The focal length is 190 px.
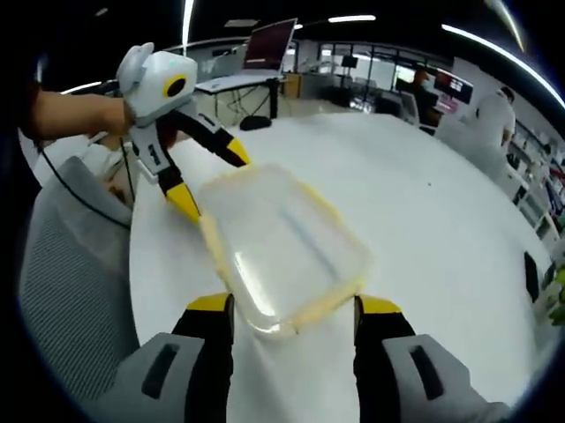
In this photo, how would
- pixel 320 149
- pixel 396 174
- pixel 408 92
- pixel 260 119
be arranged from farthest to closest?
pixel 408 92, pixel 260 119, pixel 320 149, pixel 396 174

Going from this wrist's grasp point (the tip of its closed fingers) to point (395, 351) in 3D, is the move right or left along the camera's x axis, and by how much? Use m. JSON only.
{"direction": "right", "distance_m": 0.027}

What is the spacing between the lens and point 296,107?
341.9cm

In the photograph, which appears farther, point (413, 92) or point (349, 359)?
point (413, 92)

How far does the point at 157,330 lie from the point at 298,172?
32.8 centimetres

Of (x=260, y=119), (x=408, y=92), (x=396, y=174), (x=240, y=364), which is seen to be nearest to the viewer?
(x=240, y=364)

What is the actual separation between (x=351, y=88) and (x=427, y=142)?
4.540 m

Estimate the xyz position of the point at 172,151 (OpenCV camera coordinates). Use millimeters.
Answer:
(-322, -174, 418)

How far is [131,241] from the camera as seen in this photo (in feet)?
0.690

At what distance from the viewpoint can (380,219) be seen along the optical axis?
0.259 meters

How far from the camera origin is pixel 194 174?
32.9 centimetres

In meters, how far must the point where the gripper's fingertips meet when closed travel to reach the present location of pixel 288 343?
0.069

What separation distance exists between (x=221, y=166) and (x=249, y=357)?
329 millimetres

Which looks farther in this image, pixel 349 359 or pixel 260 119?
pixel 260 119

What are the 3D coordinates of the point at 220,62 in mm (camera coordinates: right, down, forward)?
(-1545, -3371, 2886)

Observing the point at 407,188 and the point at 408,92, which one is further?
the point at 408,92

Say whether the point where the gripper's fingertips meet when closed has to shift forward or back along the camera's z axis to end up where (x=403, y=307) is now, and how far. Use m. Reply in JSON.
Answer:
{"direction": "forward", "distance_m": 0.037}

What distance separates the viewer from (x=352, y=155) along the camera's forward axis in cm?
40.1

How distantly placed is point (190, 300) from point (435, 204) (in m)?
0.437

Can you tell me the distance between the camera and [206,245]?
219 mm

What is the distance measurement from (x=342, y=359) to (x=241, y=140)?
0.481 m

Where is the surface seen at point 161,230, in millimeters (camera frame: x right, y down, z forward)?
(-191, 24, 230)

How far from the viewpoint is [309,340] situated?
0.483ft

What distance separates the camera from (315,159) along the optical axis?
0.378 m

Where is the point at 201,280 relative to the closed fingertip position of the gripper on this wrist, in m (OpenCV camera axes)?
(-0.111, 0.020, 0.057)

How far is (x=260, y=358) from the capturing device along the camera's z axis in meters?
0.133

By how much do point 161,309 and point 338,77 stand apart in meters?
5.398
